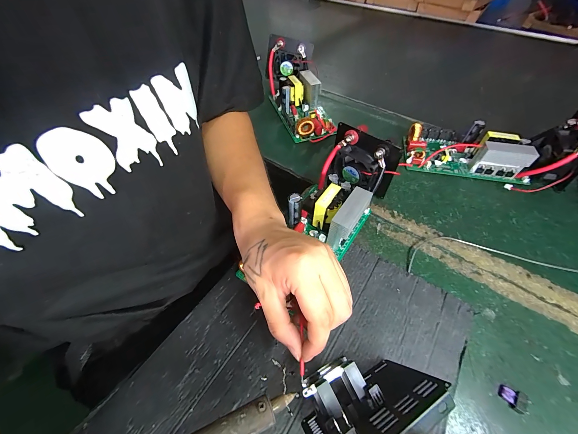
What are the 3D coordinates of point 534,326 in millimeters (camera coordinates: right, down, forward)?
(264, 117, 268)

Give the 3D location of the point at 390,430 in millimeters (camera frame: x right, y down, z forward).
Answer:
(65, 137, 161)

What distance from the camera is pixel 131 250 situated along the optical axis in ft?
0.76

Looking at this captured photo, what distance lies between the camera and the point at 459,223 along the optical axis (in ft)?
1.17

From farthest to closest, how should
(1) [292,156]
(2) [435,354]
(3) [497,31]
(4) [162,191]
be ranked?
(3) [497,31], (1) [292,156], (2) [435,354], (4) [162,191]

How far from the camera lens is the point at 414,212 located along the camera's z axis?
36.8 centimetres

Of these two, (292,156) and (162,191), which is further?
(292,156)

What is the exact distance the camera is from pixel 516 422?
220 mm

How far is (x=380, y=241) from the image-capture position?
1.106 feet

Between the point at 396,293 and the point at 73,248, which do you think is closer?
the point at 73,248

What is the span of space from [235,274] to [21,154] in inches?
8.26

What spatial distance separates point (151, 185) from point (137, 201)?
0.02m

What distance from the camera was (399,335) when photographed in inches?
10.28

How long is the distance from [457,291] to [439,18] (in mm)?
1201

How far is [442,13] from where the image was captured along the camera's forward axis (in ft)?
3.23

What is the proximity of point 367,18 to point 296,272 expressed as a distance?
1400mm

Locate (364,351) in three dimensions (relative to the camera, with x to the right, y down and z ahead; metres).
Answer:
(0.076, 0.137, 0.254)

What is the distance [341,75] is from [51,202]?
4.589 feet

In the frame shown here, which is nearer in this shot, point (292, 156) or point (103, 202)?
point (103, 202)

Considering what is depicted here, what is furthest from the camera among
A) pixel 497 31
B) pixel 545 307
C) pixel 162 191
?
pixel 497 31

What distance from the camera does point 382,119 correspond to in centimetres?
52.8

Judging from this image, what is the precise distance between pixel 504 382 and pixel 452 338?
0.167ft

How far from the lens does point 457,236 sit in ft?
1.11
